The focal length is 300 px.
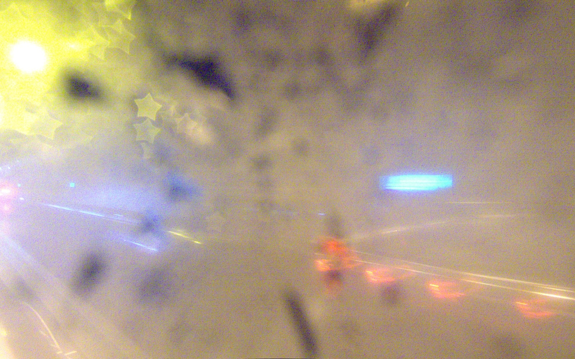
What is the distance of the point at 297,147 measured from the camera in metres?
8.03

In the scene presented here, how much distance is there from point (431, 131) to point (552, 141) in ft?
5.82

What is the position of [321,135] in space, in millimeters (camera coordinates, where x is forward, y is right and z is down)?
(7517, 972, -1039)

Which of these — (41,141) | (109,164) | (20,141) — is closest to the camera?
(109,164)

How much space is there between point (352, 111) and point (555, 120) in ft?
11.6

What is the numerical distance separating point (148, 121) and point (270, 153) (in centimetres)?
727

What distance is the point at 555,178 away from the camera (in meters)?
4.61

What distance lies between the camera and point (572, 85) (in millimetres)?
4476

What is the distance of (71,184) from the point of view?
73.6 ft

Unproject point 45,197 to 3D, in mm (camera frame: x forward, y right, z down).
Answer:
(27598, -21898, 1729)

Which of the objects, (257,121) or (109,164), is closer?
(257,121)

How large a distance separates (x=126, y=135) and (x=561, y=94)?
16.0m

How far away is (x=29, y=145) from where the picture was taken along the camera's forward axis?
982 inches

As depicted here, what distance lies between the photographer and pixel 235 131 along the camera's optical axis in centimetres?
968

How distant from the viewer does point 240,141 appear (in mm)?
9539

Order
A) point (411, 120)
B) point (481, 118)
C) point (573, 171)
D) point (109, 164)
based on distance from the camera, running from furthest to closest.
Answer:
point (109, 164) → point (411, 120) → point (481, 118) → point (573, 171)

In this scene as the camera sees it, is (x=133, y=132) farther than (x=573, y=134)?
Yes

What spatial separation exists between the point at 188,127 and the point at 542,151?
403 inches

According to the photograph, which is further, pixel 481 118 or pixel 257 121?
pixel 257 121

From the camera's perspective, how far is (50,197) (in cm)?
2639

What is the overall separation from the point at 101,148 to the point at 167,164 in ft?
24.5

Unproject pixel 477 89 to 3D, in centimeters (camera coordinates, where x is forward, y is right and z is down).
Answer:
(523, 341, -151)

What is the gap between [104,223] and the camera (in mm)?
11036
